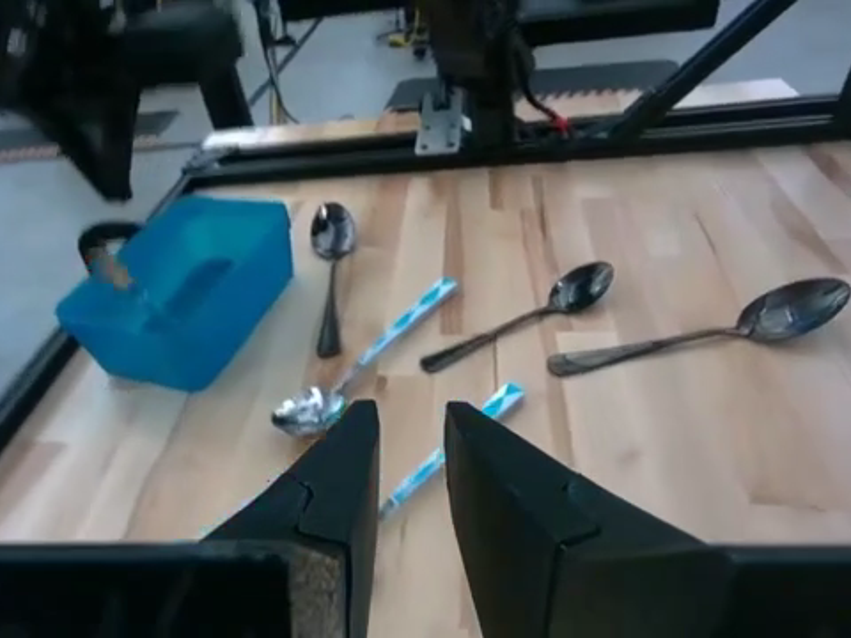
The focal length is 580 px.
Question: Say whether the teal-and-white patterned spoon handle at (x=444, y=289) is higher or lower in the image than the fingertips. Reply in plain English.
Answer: In the image, the teal-and-white patterned spoon handle at (x=444, y=289) appears higher than the fingertips.

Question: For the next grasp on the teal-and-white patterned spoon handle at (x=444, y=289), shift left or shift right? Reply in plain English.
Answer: To center on the teal-and-white patterned spoon handle at (x=444, y=289), the arm must translate right.

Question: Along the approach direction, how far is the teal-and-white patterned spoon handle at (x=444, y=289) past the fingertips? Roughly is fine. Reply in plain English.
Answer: The teal-and-white patterned spoon handle at (x=444, y=289) lies ahead of the gripper tips, along the gripper axis, by 36 centimetres.

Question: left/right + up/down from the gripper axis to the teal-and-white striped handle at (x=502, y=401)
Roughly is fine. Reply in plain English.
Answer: The in-plane displacement from the gripper axis to the teal-and-white striped handle at (x=502, y=401) amounts to 8 centimetres to the right and 12 centimetres down.

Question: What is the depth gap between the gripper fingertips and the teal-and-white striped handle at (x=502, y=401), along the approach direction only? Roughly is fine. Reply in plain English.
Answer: Ignoring sideways offset, the teal-and-white striped handle at (x=502, y=401) is ahead of the fingertips along the tool axis by 24 centimetres.

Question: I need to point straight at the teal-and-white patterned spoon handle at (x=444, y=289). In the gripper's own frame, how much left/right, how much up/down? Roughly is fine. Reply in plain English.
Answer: The sideways and vertical offset from the gripper's axis to the teal-and-white patterned spoon handle at (x=444, y=289) is 6 centimetres to the right and 8 centimetres down.

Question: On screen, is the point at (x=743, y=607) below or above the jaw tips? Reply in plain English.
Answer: In the 2D image, the point at (x=743, y=607) is below the jaw tips.

